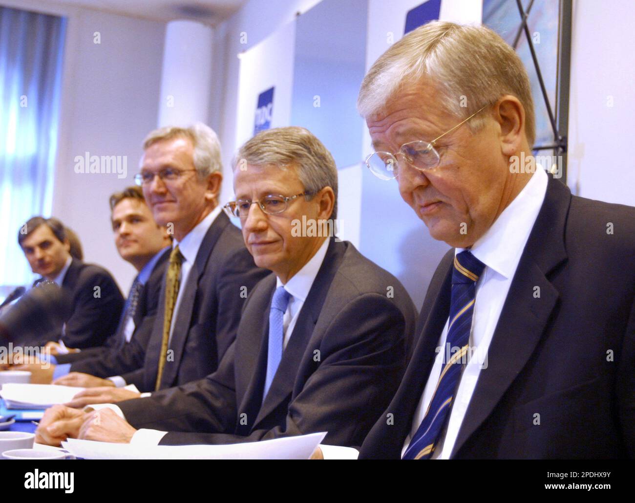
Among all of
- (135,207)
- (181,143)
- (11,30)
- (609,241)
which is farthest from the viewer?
(11,30)

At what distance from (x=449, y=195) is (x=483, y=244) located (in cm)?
10

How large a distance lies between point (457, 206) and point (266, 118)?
11.0 ft

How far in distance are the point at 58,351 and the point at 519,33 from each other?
107 inches

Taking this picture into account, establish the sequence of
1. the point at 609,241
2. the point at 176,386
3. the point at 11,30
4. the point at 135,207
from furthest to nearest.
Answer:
the point at 11,30, the point at 135,207, the point at 176,386, the point at 609,241

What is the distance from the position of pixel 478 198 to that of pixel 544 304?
23 cm

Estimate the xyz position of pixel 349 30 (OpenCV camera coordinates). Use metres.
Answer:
(0.16, -1.10, 3.39)

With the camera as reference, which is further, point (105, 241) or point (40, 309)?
point (105, 241)

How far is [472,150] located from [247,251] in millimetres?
1425

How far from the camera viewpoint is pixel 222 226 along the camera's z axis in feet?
8.88

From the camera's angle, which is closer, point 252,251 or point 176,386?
point 252,251

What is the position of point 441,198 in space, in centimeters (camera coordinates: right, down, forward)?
(22, -9, 122)

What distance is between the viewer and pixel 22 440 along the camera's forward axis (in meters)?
1.41

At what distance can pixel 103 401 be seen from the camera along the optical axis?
208 centimetres

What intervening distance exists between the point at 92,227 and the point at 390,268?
4.22 metres

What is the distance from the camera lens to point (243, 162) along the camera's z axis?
2.07 metres

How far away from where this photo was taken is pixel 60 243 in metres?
4.32

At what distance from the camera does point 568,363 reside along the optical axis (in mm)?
1009

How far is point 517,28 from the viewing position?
2.16m

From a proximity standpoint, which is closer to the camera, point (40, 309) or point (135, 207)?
point (40, 309)

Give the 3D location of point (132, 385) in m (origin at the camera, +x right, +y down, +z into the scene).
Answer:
(-0.71, 0.51, 2.60)

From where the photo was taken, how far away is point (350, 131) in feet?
10.7

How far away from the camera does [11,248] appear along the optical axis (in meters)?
6.12
